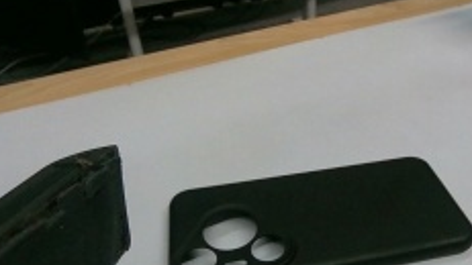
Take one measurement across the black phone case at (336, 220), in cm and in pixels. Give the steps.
Real size ≈ 16.1 cm
Endpoints: (171, 250), (455, 200)
Apparent size = sqrt((455 - 171)^2 + (250 - 200)^2) = 288 px
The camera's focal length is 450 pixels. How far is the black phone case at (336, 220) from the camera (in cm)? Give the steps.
Depth = focal length * real size / apparent size = 450 * 16.1 / 288 = 25.2 cm
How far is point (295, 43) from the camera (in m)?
0.508
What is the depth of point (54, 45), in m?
1.633
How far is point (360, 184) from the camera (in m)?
0.271
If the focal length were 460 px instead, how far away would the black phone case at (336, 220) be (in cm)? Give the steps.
Depth = focal length * real size / apparent size = 460 * 16.1 / 288 = 25.7 cm
